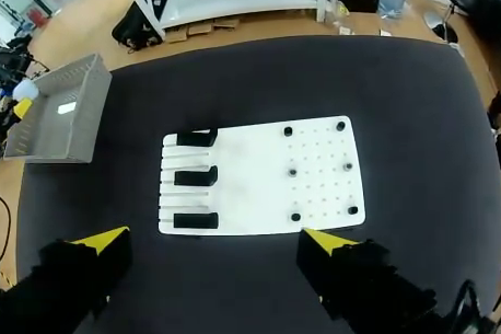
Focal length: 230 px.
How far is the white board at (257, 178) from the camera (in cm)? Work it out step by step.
Physical size ≈ 15.6 cm
Edges: (252, 126), (263, 234)
Size in pixels = √((263 - 252)² + (234 - 126)²) = 109 px
Distance = focal length × physical size / size in pixels = 230 × 15.6 / 109 = 32.9 cm
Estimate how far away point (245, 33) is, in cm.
138.1
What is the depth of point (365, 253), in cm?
7.7
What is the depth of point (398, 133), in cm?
28.5
